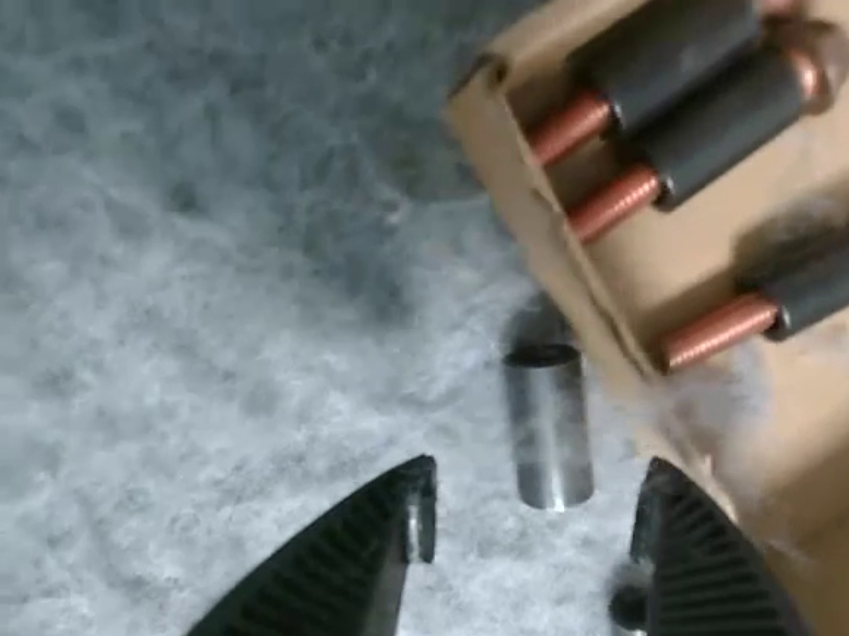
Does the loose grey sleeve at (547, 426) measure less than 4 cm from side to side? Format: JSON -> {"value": true}
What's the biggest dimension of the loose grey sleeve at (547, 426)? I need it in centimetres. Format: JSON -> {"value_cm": 3.8}
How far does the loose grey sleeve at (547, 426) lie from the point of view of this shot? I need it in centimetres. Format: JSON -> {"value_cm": 15.2}
